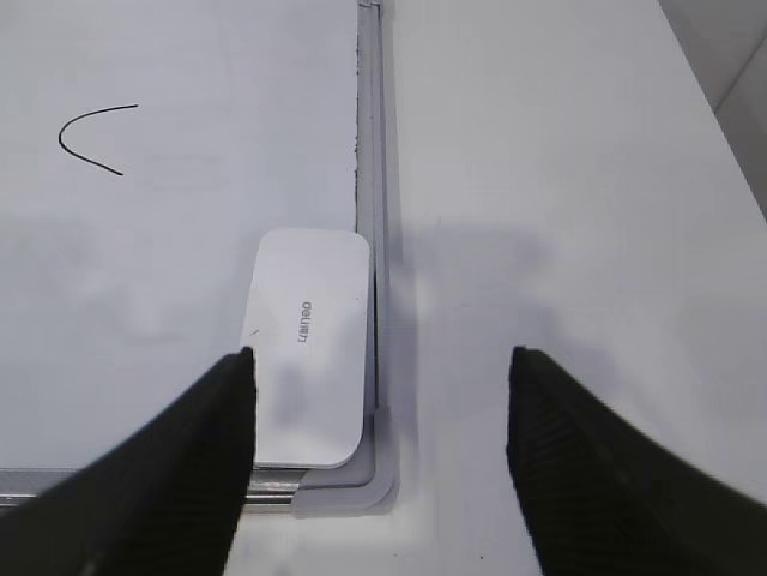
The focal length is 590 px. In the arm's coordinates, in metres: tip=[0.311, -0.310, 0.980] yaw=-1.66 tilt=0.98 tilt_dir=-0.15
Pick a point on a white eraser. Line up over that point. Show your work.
White eraser: at (309, 348)
Spot straight below the gripper: (340, 529)
Offset right in the image ≈ -0.018 m
Offset up in the image ≈ 0.076 m
Image right, in the arm's axes = (cos(yaw), sin(yaw)) = (cos(-1.66), sin(-1.66)) = (-0.089, -0.996)
Image up, in the arm's axes = (-sin(yaw), cos(yaw)) = (0.996, -0.089)
Move = offset right × image right + offset up × image up = -0.018 × (-0.089, -0.996) + 0.076 × (0.996, -0.089) = (0.077, 0.011) m
New position = tip + move = (0.311, -0.310) + (0.077, 0.011) = (0.388, -0.299) m
Length of the move = √(0.077² + 0.011²) = 0.078 m
Already lined up (within 0.02 m)? 0.078 ≥ 0.02, so no
